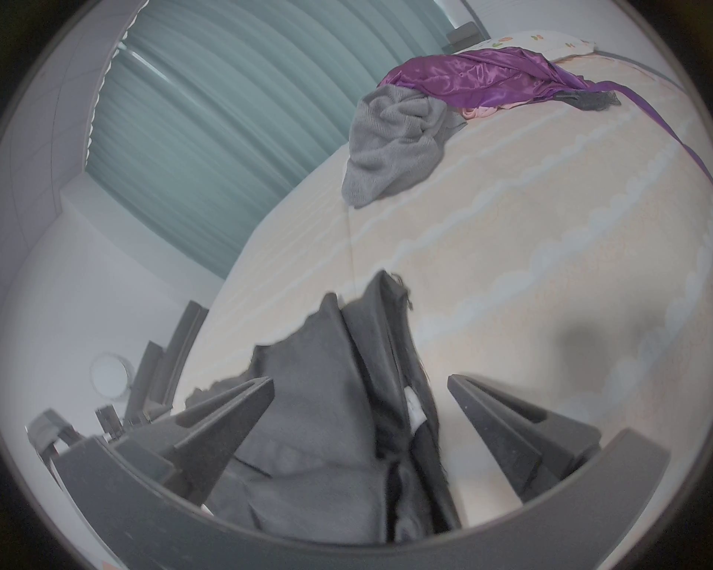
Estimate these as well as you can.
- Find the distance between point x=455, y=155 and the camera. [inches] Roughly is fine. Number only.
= 8
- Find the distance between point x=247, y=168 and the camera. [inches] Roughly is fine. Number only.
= 53
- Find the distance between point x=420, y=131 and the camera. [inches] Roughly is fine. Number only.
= 8
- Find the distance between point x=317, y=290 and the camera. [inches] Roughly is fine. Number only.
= 9
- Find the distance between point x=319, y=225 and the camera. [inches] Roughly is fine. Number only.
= 14
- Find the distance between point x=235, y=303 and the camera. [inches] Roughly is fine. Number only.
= 20
